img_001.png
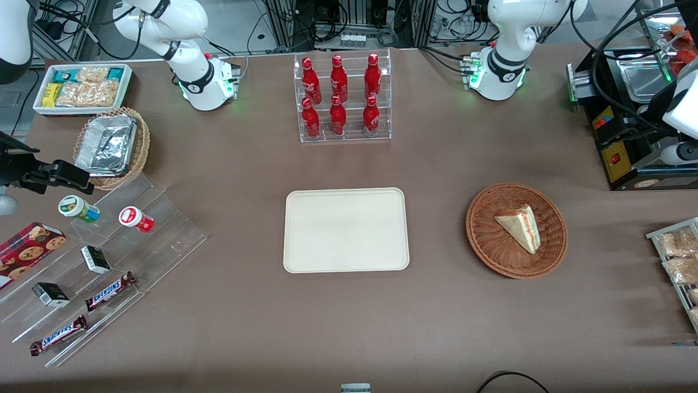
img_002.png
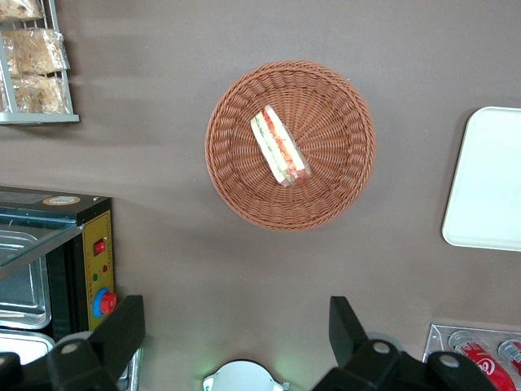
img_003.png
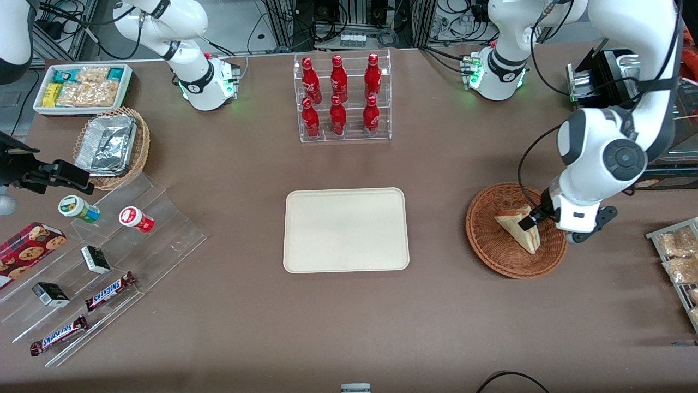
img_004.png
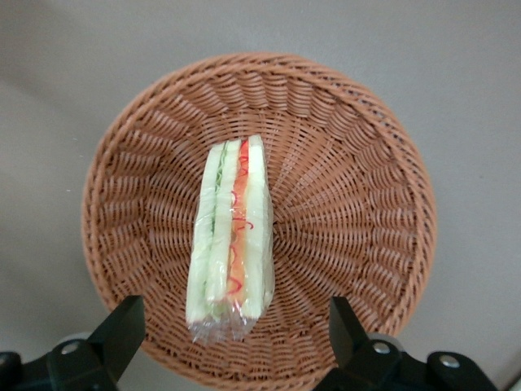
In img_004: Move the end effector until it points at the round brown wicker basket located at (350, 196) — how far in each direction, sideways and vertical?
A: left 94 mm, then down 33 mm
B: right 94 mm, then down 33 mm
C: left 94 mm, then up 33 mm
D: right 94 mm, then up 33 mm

D

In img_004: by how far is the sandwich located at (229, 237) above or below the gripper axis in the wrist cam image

up 19 mm

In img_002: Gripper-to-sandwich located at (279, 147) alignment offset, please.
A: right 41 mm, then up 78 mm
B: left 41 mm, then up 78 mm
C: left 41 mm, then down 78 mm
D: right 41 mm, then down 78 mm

A

